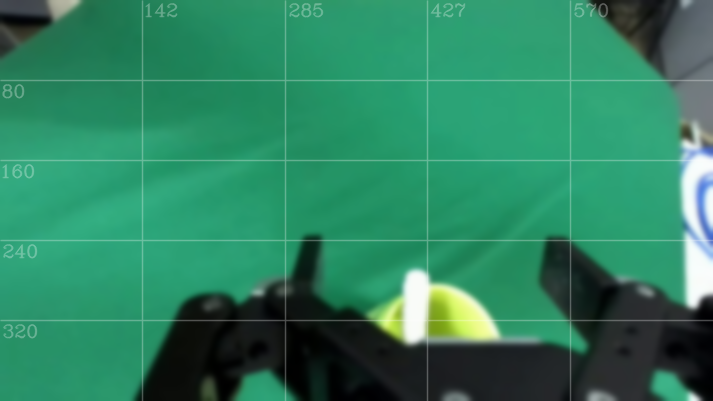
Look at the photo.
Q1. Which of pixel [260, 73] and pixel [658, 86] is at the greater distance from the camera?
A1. Pixel [658, 86].

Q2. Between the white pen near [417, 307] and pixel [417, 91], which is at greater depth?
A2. Pixel [417, 91].

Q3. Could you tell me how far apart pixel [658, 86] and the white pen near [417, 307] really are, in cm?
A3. ~68.3 cm.

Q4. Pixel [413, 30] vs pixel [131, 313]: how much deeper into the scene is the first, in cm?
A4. ~22.6 cm.

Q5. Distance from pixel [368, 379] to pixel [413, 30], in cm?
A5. ~49.4 cm.

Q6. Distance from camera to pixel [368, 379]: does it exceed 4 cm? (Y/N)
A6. Y.

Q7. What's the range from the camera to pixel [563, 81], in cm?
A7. ~57.7 cm.

